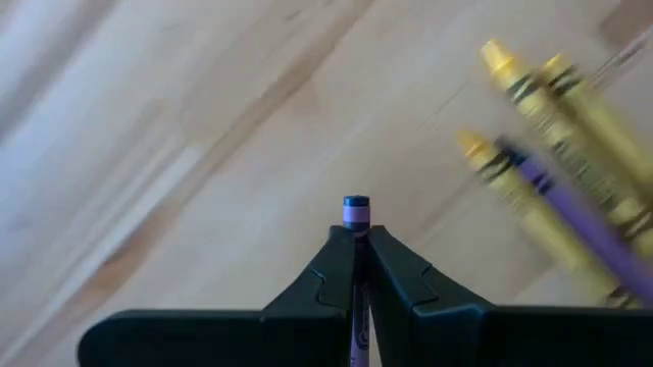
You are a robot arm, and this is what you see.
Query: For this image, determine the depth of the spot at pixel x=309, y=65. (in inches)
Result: Approximately 5 in
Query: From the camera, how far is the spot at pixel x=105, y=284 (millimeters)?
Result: Approximately 162 mm
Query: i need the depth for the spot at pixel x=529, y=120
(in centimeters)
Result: Approximately 12 cm
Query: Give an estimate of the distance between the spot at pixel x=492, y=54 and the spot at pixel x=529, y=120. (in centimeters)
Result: Approximately 3 cm
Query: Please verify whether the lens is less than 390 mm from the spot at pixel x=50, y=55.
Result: Yes
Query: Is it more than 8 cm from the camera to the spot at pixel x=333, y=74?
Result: Yes
